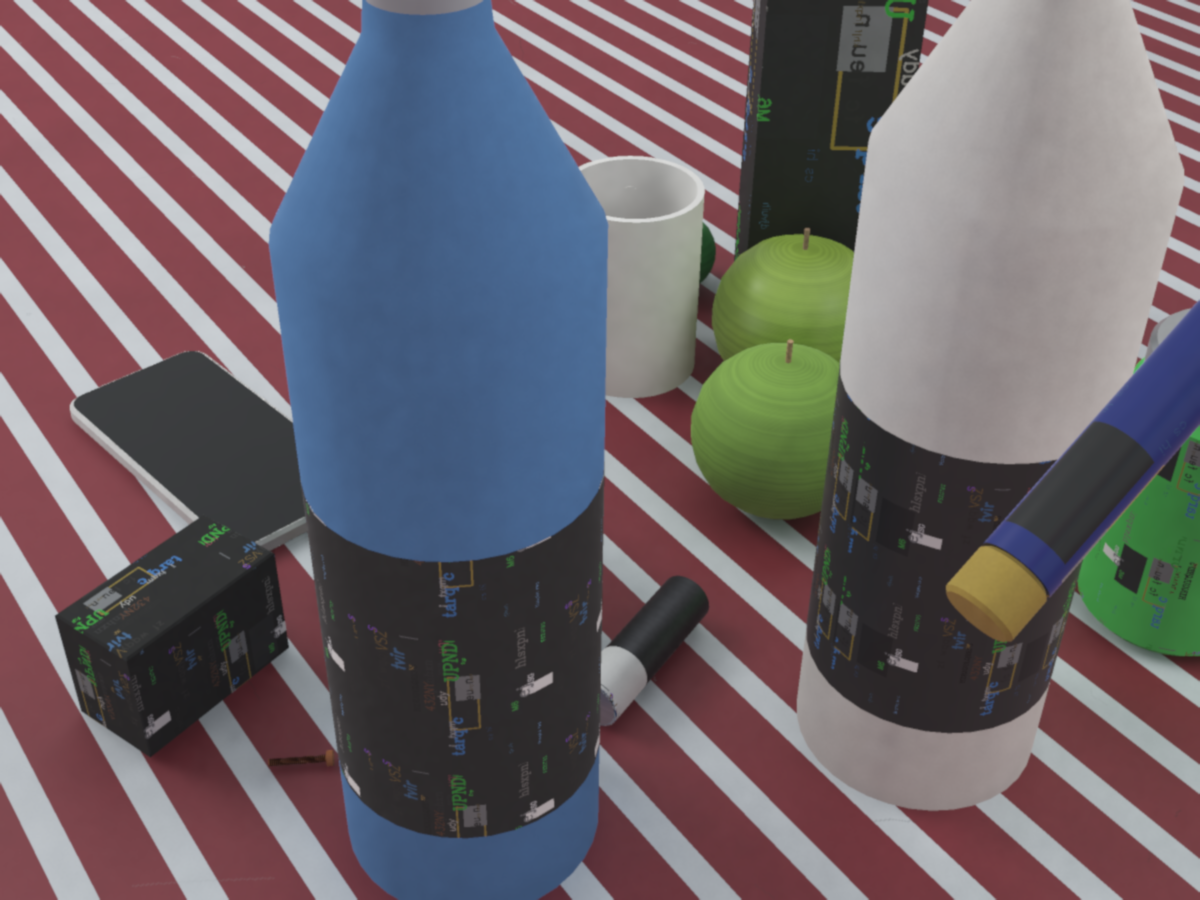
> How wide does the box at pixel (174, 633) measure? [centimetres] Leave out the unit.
6.2
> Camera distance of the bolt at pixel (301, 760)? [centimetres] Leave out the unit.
54.9
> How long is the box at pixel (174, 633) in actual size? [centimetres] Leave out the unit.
9.0
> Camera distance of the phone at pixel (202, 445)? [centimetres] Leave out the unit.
69.1
